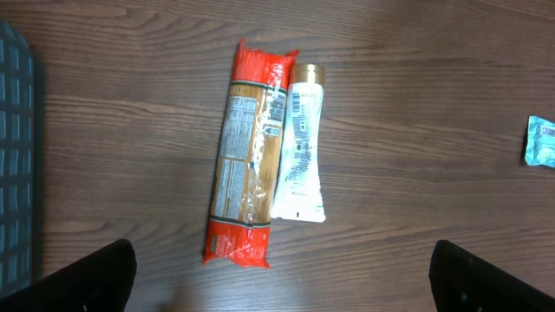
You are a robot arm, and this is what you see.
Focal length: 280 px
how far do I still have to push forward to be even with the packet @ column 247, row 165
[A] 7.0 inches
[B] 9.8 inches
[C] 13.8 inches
B
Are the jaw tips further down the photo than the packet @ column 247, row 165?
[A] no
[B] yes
B
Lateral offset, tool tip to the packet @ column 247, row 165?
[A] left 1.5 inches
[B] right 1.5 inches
A
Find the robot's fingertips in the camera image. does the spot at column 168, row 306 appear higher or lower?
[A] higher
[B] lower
B
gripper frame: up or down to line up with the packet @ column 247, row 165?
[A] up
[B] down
B
